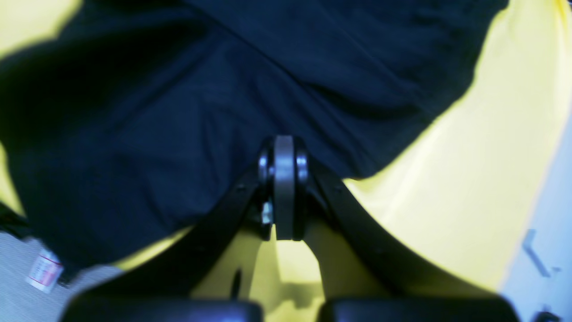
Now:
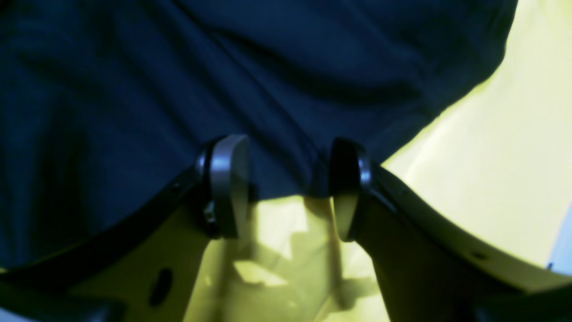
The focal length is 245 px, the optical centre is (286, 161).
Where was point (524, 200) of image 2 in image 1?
[494, 178]
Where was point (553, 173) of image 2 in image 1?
[513, 159]
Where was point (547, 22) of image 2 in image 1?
[496, 55]
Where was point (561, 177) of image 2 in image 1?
[520, 162]
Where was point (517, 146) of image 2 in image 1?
[483, 141]
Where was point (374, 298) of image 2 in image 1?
hidden
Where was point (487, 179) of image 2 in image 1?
[465, 164]
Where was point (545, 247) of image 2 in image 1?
[515, 214]
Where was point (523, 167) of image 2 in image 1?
[490, 155]
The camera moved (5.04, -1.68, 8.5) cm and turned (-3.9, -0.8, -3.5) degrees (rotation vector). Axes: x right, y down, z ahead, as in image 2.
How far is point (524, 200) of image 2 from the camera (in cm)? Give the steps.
In image 1: (494, 178)
Lens distortion: small
Corrected for the turn = (494, 178) rotated by (3.9, 0.8, 3.5) degrees = (498, 174)
Disparity in x = 498 - 524 = -26 px
Pixels from centre = 498 - 286 = 212 px
Depth = (focal length * move right - pixels from centre * move ahead) / disparity = (245 * 5.04 - 212 * 8.5) / (-26) = (1234.8 - 1802) / (-26) = -567.2 / (-26) = 21.8 cm
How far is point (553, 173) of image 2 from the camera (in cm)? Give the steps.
In image 1: (513, 159)
Lens distortion: too large to triangulate
Estimated depth ≈ 21.9 cm
